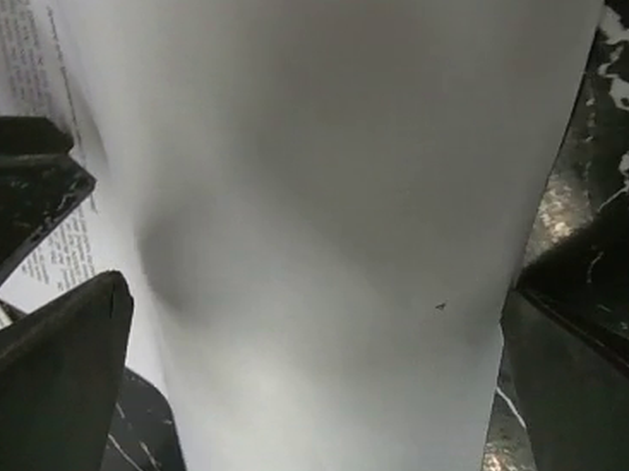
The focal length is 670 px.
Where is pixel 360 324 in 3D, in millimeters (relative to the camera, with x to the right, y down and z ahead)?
(12, 22, 171)

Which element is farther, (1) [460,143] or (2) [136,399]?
(2) [136,399]

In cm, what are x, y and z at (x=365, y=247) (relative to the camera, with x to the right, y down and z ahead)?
(1.2, 0.3, 16.4)

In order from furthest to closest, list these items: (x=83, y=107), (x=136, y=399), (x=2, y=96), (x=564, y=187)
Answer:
(x=136, y=399)
(x=2, y=96)
(x=83, y=107)
(x=564, y=187)

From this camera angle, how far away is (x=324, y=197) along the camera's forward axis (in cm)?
16.5

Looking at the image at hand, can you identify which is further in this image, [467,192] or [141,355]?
[141,355]

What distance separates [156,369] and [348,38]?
0.153 m

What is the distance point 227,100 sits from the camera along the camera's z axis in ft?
0.565

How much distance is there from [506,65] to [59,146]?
140 millimetres

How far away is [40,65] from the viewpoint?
0.205 meters

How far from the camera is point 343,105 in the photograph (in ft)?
0.497

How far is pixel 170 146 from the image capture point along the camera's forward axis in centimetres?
18.8

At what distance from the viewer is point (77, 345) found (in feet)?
0.417

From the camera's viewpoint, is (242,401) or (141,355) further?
(141,355)

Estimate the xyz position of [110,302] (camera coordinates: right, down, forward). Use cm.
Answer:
(-4.4, 1.4, 14.4)

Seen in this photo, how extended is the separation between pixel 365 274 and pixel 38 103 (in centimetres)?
12.4

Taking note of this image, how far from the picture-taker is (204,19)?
167 millimetres

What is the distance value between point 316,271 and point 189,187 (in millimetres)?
45

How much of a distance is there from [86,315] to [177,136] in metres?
0.070

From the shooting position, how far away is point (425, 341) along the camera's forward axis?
0.550 feet

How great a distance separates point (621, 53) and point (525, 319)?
0.186ft

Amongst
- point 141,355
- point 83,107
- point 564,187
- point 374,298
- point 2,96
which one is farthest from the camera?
point 141,355

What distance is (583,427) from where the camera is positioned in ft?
0.375
